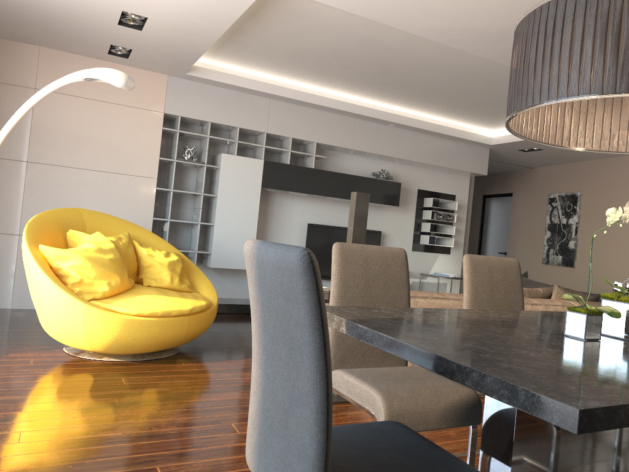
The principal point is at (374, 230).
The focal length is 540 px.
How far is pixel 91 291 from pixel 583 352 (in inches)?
126

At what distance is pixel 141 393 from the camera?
303 centimetres

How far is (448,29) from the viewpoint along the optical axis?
12.4 ft

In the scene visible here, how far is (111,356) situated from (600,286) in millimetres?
6483

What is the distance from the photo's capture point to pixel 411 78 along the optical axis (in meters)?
5.63

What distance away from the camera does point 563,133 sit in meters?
1.87

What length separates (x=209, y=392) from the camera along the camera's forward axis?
3175mm

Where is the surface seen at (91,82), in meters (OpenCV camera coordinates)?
(-2.79, -1.47, 5.35)

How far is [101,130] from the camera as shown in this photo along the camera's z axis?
5.41 m

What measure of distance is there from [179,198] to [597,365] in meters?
5.69

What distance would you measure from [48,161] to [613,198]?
7.00 m

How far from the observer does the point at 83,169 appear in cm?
568

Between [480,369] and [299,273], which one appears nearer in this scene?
[299,273]

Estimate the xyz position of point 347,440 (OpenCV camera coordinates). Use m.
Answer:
(-0.07, 0.52, 1.34)

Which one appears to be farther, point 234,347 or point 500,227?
point 500,227

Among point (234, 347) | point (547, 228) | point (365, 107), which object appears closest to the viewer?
point (234, 347)

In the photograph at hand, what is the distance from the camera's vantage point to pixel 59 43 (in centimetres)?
500

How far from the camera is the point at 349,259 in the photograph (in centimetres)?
224

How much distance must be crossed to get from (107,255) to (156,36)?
6.45 feet

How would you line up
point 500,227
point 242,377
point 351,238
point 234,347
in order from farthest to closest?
1. point 500,227
2. point 234,347
3. point 242,377
4. point 351,238

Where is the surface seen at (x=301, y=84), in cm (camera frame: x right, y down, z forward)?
(-83, -169, 625)

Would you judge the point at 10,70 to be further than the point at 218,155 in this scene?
No

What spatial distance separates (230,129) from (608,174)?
209 inches
